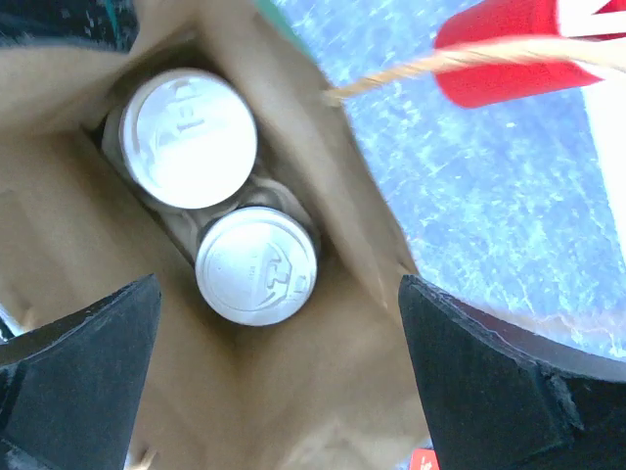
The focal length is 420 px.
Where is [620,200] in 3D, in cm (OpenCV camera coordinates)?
(43.0, -4.9, 62.0)

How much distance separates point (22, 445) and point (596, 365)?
0.325ft

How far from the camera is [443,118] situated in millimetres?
493

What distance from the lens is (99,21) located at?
0.131 m

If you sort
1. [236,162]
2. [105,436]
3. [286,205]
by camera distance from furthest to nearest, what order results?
[286,205], [236,162], [105,436]

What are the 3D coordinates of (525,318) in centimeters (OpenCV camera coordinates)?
(28.5, 11.3, 58.6)

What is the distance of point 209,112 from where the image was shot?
27.2cm

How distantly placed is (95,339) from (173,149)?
19.5 centimetres

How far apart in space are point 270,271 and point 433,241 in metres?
0.274

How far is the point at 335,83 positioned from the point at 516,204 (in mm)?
284

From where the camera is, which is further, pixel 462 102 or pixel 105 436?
pixel 462 102

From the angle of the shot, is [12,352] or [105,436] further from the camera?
[105,436]

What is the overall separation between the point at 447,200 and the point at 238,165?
1.013ft

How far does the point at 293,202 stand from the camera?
1.078 feet

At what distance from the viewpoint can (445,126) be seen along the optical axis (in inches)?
19.50

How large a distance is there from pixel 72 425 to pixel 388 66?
0.453m

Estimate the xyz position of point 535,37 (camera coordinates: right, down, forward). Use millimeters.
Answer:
(182, -162, 359)

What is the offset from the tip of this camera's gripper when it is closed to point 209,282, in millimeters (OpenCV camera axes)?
(-62, 17, 148)

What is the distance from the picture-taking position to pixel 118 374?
0.108m

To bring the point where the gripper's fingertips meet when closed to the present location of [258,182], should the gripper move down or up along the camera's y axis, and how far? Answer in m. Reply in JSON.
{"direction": "up", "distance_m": 0.058}

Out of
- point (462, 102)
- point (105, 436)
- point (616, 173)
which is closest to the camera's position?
point (105, 436)

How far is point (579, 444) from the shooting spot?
0.063 metres

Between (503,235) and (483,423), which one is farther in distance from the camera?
(503,235)

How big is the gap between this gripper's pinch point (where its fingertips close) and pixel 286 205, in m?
0.183

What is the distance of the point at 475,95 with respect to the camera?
46.5cm

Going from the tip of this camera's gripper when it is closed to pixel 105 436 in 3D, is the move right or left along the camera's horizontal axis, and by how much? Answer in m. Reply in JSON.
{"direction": "left", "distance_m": 0.039}

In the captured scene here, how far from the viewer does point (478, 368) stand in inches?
3.62
